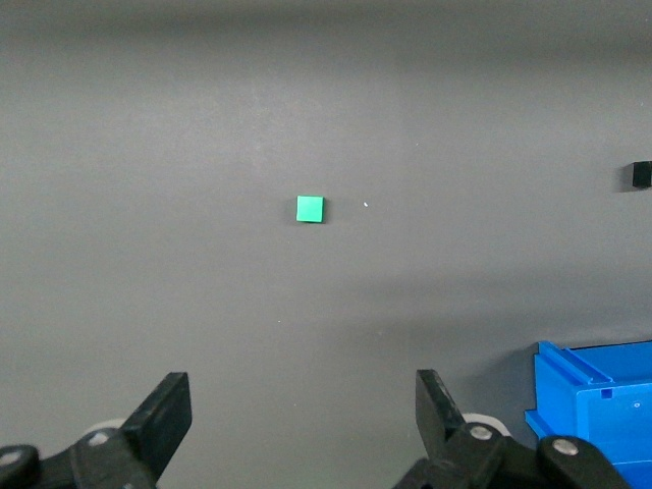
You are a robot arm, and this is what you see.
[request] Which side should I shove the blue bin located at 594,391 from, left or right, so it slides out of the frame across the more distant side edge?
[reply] Right
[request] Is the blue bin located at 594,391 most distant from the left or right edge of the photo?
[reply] Left
